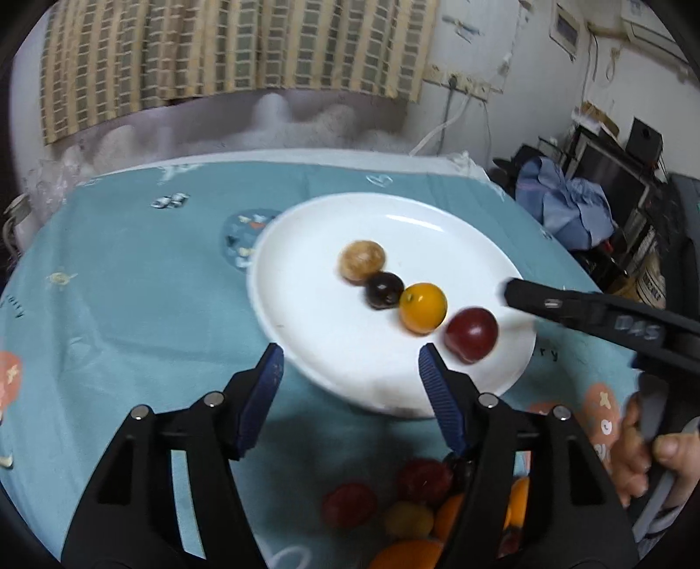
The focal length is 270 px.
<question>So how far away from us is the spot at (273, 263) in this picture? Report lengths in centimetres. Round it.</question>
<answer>22 centimetres</answer>
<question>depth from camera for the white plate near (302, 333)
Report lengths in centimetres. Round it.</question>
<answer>19 centimetres</answer>
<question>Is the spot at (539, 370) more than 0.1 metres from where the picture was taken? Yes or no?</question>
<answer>yes</answer>
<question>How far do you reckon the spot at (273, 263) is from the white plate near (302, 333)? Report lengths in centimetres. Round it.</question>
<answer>7 centimetres</answer>
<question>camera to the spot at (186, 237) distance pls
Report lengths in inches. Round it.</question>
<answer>10 inches</answer>
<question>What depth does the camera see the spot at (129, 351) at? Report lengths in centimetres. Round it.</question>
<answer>15 centimetres</answer>
